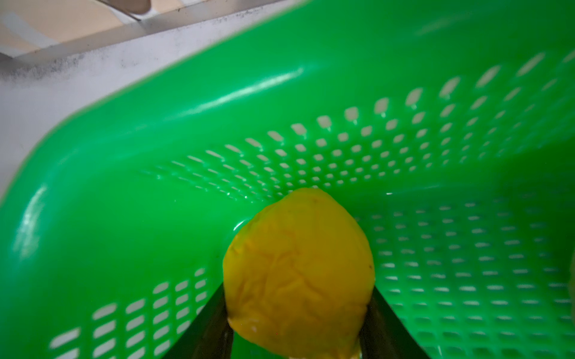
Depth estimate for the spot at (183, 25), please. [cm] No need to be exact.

about 20 cm

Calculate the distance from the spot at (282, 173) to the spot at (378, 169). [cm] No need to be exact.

about 5 cm

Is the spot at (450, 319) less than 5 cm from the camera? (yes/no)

no

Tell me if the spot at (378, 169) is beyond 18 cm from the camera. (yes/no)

no

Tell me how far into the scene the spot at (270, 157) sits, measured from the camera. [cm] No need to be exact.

about 8 cm

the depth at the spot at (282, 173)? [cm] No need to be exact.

about 9 cm

